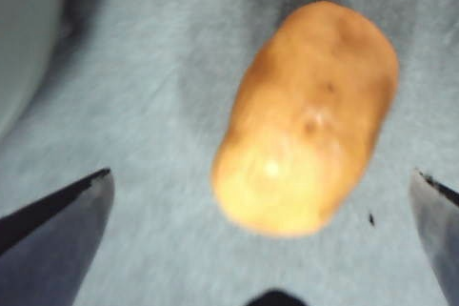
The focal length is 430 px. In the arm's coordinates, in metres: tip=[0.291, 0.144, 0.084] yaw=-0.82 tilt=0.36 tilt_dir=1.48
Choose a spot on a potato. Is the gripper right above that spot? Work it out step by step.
Potato: pixel (307, 121)
Spot straight below the gripper: (281, 166)
Offset right in the picture ≈ 0.008 m
Offset up in the picture ≈ 0.016 m
Picture right, in the arm's axes = (cos(yaw), sin(yaw)) = (cos(-0.82), sin(-0.82)) = (0.682, -0.731)
Picture up, in the arm's axes = (-sin(yaw), cos(yaw)) = (0.731, 0.682)
Move = offset right * picture right + offset up * picture up = 0.008 * (0.682, -0.731) + 0.016 * (0.731, 0.682) = (0.017, 0.005) m
New position = tip + move = (0.291, 0.144) + (0.017, 0.005) = (0.308, 0.149) m
Length of the move = sqrt(0.017^2 + 0.005^2) = 0.018 m
Lined up (within 0.02 m)? 0.018 < 0.02, so yes
